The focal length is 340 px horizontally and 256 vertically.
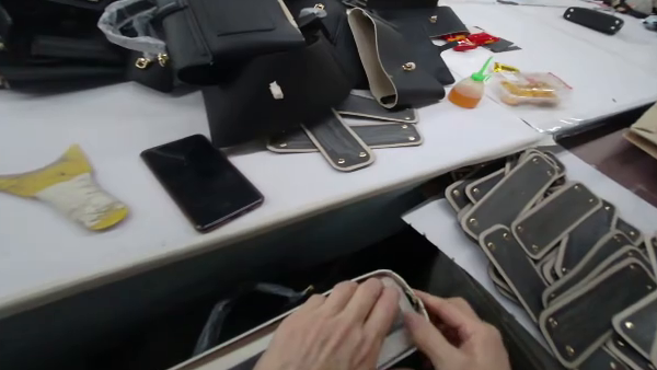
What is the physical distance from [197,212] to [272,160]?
114 millimetres

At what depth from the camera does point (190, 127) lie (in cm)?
50.4

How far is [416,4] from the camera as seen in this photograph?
32.34 inches

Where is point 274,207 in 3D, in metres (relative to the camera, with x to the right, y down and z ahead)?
(-0.059, 0.029, 0.449)

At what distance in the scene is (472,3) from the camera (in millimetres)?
1119

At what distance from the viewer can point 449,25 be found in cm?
81.1

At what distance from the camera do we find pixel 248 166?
483 mm

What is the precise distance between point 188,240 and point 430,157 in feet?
1.10

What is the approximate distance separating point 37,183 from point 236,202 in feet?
0.67

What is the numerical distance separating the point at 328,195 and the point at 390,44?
0.39m

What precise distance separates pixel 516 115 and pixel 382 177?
37.3cm

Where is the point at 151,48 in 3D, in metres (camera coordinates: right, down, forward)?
(-0.215, -0.212, 0.399)

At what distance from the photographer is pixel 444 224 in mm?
559

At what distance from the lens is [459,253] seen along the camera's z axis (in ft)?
1.77

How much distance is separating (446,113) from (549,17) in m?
1.21

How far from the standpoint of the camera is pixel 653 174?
27.50 inches

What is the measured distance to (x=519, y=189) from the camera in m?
0.57

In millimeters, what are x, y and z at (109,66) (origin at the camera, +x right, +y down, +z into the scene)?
(-334, -237, 528)
